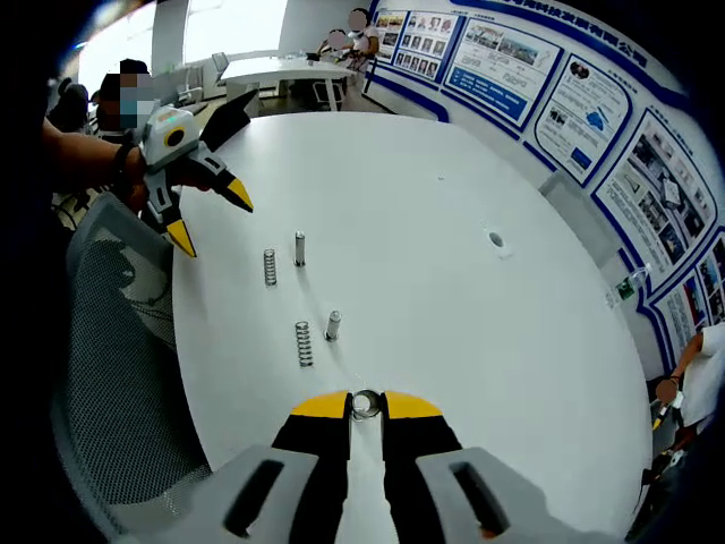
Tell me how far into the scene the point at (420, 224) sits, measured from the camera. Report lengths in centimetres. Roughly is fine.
42 cm
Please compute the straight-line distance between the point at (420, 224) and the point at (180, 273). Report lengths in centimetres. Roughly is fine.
41 cm
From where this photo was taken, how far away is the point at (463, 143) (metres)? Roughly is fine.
0.80 m
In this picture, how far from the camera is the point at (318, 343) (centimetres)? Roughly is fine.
27 cm
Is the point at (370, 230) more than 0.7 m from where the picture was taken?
no
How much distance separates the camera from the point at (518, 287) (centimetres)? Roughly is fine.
40 cm
